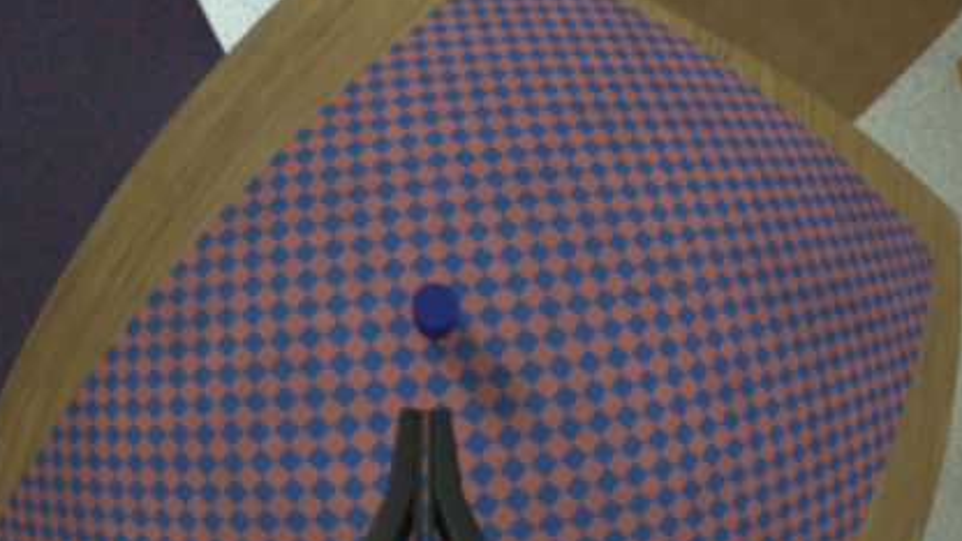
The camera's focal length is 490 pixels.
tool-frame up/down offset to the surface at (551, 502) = 7.2 cm down.
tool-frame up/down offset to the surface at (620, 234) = 0.4 cm up.
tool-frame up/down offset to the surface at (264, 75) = 6.6 cm up.
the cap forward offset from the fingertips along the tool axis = 6.1 cm.
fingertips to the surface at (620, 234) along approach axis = 10.8 cm.
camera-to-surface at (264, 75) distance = 25.3 cm.
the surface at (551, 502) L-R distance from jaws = 5.1 cm right.
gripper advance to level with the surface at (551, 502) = 2.0 cm.
